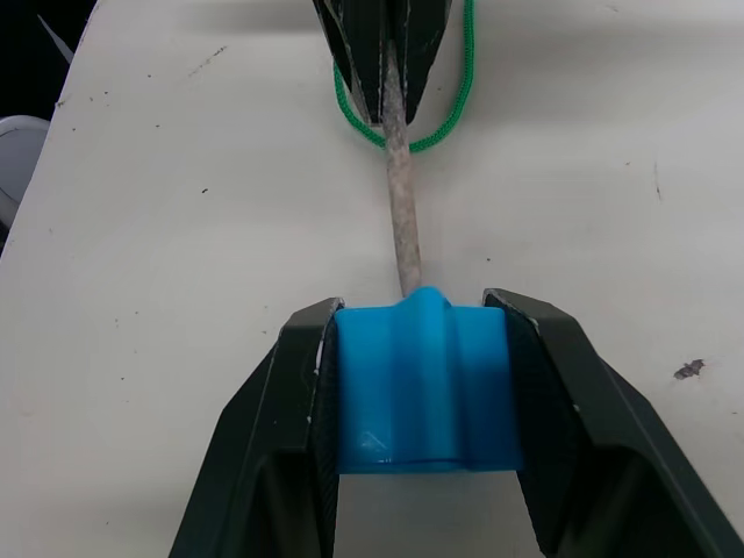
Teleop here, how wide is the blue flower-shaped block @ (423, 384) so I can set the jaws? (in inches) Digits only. 1.2
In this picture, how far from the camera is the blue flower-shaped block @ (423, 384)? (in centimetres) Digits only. 7.3
